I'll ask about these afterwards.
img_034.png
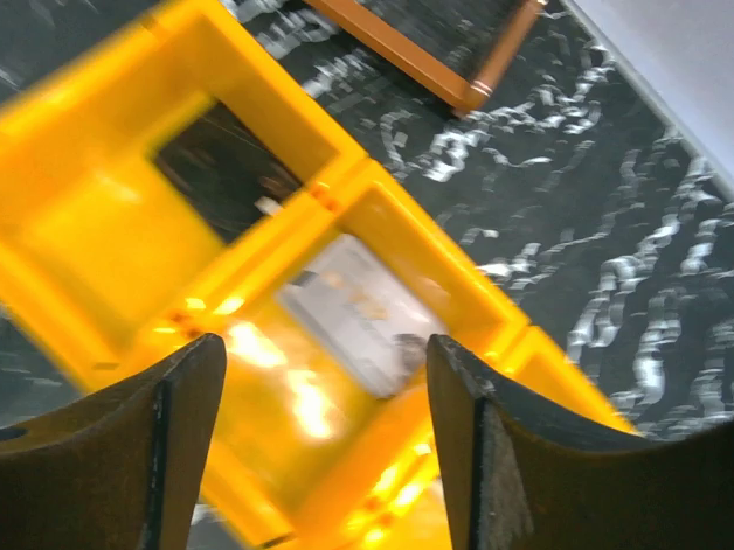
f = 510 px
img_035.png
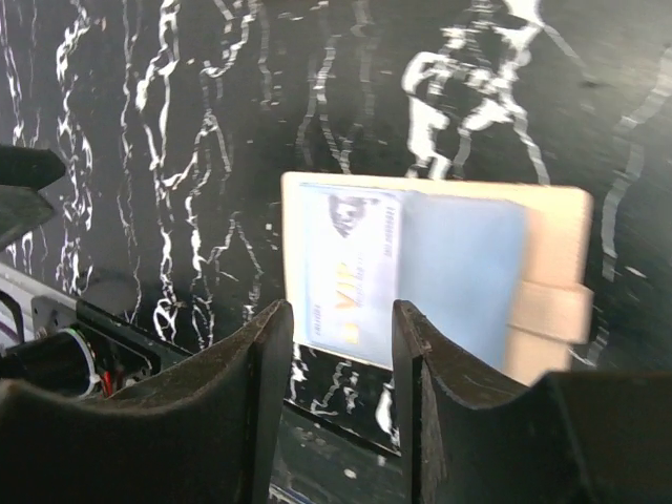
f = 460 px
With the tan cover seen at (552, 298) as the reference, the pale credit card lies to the left in the picture.
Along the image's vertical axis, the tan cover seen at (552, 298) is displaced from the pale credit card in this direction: down.
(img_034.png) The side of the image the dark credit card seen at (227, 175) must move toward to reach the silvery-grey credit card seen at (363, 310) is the right.
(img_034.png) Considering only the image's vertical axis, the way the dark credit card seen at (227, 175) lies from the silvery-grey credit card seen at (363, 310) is up.
